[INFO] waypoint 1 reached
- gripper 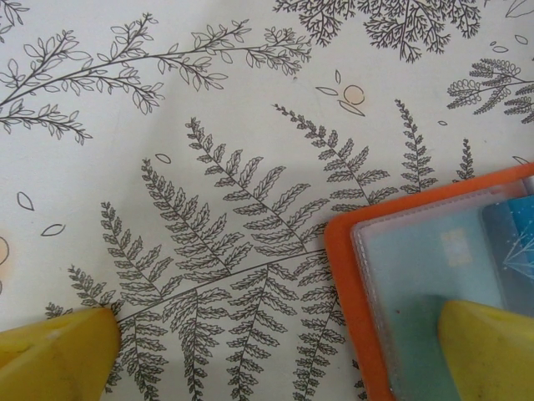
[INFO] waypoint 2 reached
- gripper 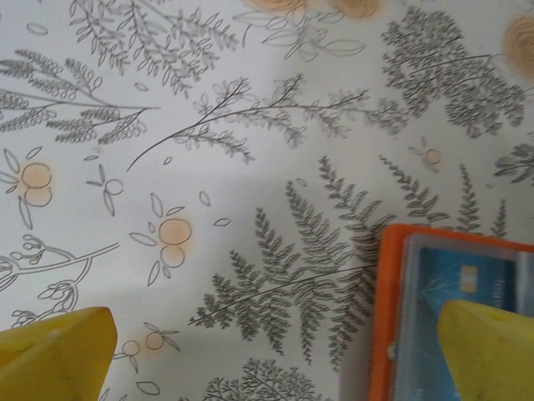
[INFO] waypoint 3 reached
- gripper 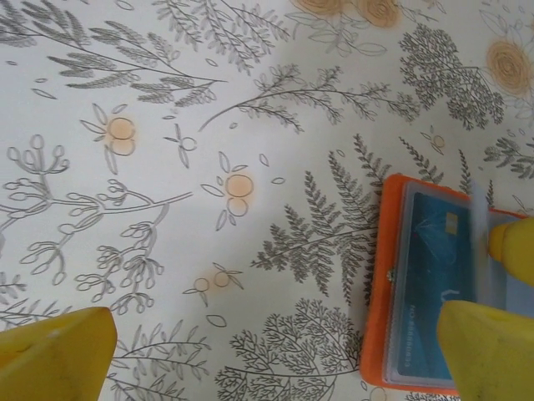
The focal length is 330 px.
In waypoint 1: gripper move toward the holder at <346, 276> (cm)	right: 2.2, up: 0.7, forward: 1.1
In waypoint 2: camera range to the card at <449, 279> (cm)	13.3
